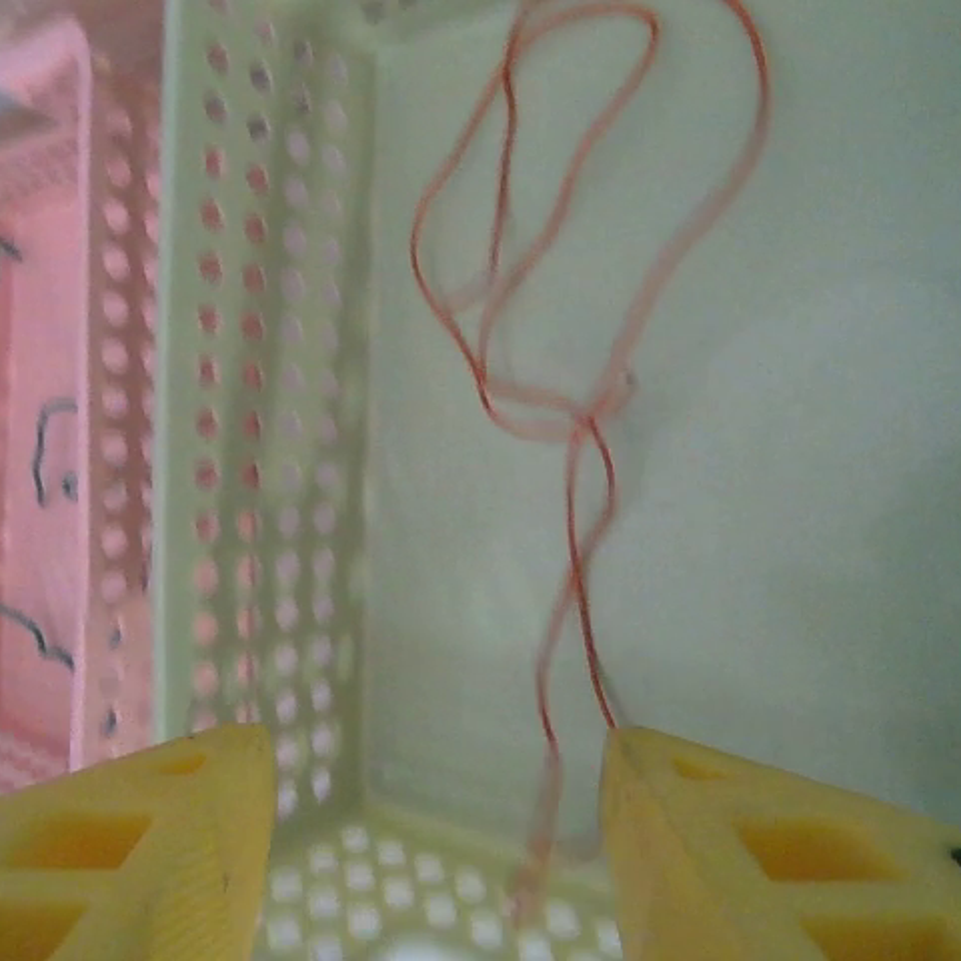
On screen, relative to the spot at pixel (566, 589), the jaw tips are lower.
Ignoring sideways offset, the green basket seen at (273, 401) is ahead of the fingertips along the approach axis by 162 mm.
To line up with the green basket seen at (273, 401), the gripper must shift left.
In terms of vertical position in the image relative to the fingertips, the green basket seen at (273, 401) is further up.
